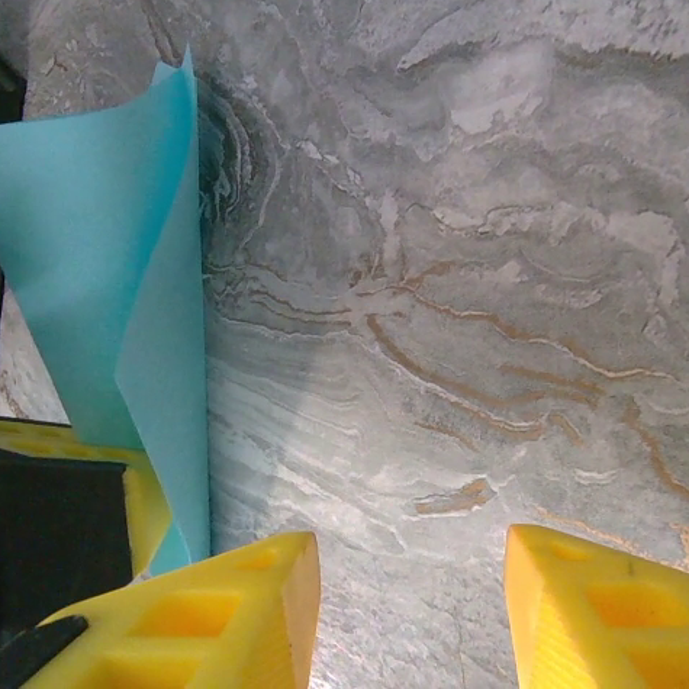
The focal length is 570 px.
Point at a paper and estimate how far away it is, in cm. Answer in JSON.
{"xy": [87, 199], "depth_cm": 15.3}
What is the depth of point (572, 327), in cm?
11.3
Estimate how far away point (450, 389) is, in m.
0.133
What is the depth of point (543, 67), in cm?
11.0
